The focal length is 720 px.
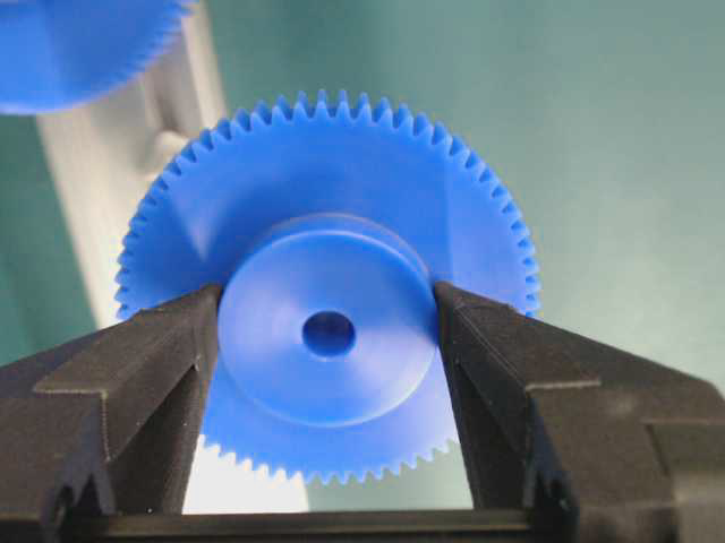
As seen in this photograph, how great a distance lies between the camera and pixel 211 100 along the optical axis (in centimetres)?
25.4

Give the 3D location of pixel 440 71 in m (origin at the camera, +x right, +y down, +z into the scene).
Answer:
(0.035, -0.075, 0.277)

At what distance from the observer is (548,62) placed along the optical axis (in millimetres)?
274

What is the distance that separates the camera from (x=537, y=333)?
0.119m

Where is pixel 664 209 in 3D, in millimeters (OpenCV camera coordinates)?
(129, -23, 294)

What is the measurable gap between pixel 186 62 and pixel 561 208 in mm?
158

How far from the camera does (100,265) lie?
11.66 inches

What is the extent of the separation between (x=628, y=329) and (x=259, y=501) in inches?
7.26

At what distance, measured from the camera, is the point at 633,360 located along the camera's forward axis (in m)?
0.107

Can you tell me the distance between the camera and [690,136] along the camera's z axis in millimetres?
283

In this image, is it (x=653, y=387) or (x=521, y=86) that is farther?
(x=521, y=86)

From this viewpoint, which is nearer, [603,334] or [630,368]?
[630,368]

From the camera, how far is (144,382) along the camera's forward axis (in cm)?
11.2

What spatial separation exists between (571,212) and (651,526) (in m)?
0.237

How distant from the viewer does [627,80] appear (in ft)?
0.905

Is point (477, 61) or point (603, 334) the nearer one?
point (477, 61)

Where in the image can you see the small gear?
[341,216]

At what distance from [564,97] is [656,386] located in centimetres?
20.7
